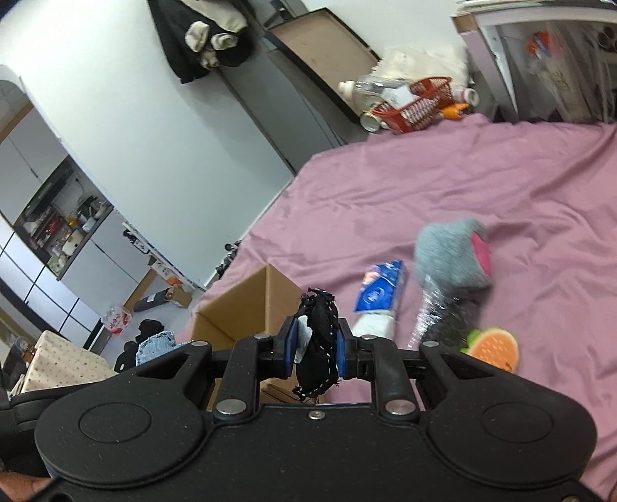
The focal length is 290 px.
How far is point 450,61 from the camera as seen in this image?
0.654 metres

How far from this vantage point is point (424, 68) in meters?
0.692

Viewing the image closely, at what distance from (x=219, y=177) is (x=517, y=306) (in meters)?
1.535

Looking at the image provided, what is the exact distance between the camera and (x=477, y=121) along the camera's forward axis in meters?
0.480

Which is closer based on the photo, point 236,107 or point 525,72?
point 525,72

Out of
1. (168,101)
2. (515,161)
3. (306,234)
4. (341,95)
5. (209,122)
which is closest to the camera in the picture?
(515,161)

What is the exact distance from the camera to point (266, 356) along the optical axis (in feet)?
0.309

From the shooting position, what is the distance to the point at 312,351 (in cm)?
12.2

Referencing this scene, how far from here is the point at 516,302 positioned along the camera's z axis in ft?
0.740

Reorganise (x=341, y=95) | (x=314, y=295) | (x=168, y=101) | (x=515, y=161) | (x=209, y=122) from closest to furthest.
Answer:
(x=314, y=295) < (x=515, y=161) < (x=341, y=95) < (x=168, y=101) < (x=209, y=122)

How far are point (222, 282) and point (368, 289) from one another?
36.7 centimetres

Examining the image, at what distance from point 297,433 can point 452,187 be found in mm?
408

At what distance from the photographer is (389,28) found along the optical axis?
2.461 feet

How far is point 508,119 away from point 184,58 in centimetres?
138.7

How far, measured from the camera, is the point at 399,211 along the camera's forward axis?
42.3 cm

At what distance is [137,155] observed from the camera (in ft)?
3.842

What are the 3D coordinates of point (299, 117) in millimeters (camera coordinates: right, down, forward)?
(-91, -708, 1372)

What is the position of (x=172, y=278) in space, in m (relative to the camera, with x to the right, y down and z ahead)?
(-0.974, 0.160, 1.770)

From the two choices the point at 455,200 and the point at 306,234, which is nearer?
the point at 455,200

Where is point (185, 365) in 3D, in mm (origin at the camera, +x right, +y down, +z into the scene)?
(-38, 32, 73)

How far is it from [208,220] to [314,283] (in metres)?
1.238

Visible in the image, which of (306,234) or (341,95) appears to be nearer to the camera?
(306,234)

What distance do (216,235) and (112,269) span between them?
1.326m
